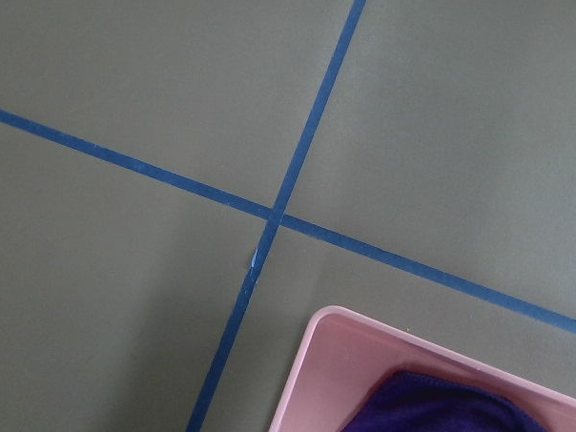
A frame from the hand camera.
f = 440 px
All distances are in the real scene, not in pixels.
* **the point at (467, 55) / the point at (118, 248) distance:** 0.335 m.
* **the point at (207, 310) distance to camera:** 0.342 m.
* **line length the point at (228, 135) to the point at (321, 43):** 0.116 m.
* **the point at (273, 288) depth (from camera):** 0.345 m.
* **the point at (326, 414) compared to the point at (321, 43), nearer:** The point at (326, 414).
* **depth at the point at (118, 248):** 0.351 m.
